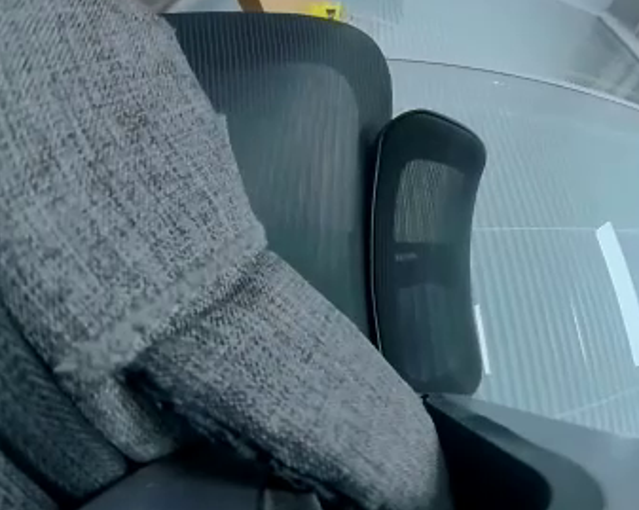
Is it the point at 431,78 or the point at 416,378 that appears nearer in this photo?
the point at 416,378

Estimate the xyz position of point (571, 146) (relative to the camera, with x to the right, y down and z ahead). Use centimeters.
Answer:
(64.9, -30.5, 53.6)

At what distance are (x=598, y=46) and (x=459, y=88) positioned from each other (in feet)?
3.556

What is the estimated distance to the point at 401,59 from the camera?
0.693 m

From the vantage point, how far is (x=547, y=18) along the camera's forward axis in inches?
32.89

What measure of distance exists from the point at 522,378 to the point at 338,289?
1.216 feet

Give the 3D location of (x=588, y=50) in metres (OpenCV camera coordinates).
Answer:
(1.113, -0.970, 0.731)

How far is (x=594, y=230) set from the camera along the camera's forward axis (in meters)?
0.447

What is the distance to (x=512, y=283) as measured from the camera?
0.439 metres

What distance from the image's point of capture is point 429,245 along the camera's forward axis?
1.028 ft

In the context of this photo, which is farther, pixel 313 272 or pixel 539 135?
pixel 539 135

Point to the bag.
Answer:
[61,152]

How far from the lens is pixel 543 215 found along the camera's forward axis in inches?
18.84

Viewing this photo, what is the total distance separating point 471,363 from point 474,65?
0.839m

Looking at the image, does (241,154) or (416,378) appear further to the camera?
(416,378)

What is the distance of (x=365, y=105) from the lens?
268mm

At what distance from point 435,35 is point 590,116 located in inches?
22.88

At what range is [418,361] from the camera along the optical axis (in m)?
0.311
